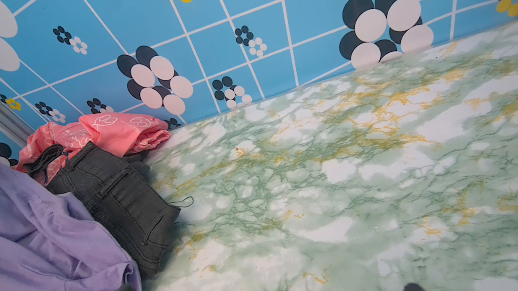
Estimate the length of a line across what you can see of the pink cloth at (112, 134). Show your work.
Physical size ≈ 35.2 cm
Endpoints: (22, 149), (167, 125)
Apparent size = sqrt((167 - 22)^2 + (149 - 125)^2) = 147 px
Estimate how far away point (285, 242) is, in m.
0.327
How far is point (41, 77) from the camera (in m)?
0.664
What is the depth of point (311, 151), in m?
0.414
